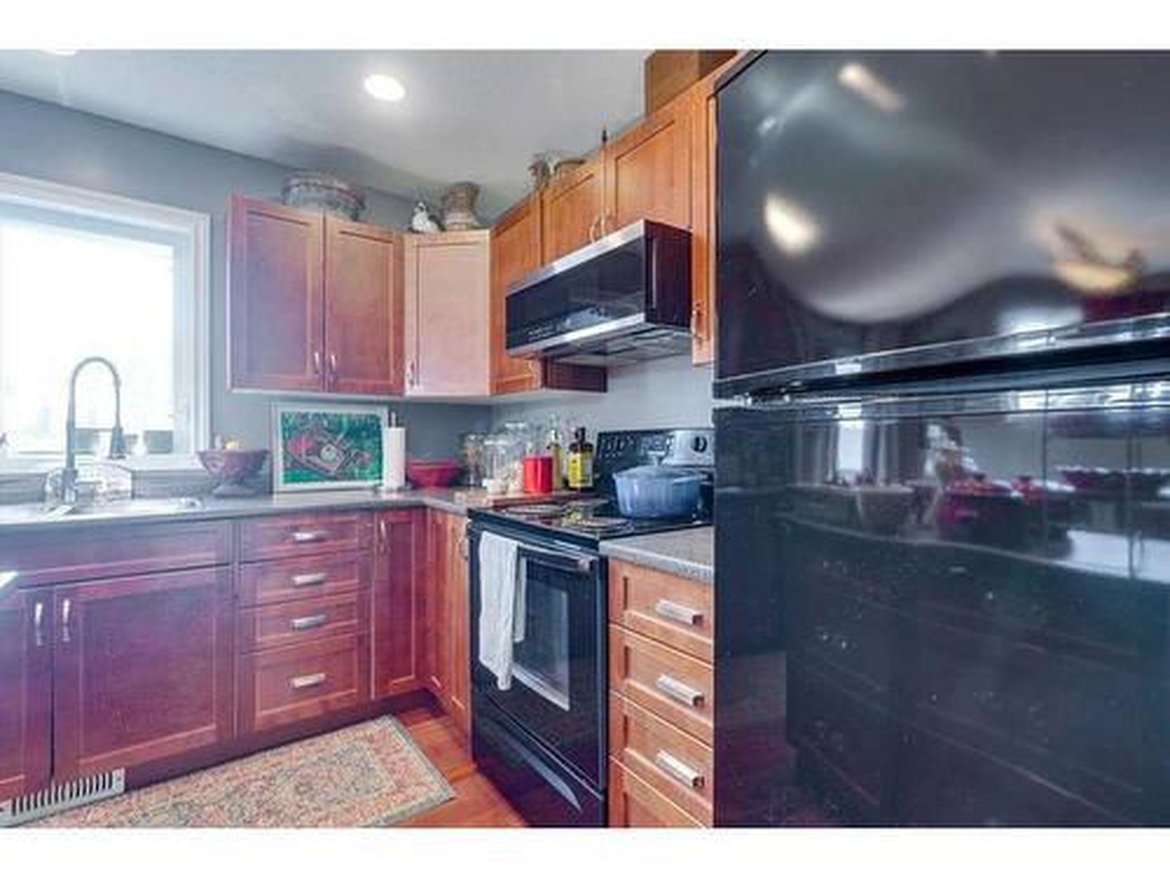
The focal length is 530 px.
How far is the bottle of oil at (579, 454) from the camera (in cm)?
223.8
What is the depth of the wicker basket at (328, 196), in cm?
242.2
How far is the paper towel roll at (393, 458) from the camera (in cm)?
259.2
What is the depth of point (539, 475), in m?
2.205
